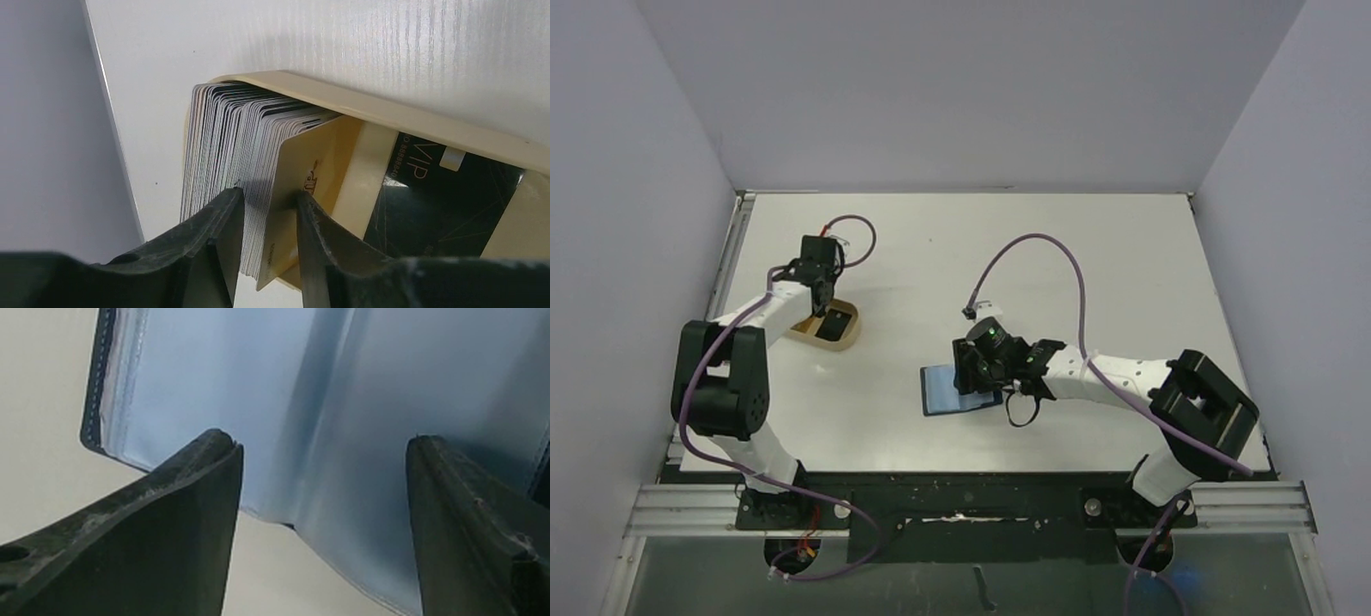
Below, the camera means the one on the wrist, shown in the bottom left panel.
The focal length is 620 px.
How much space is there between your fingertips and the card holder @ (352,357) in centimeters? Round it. 3 cm
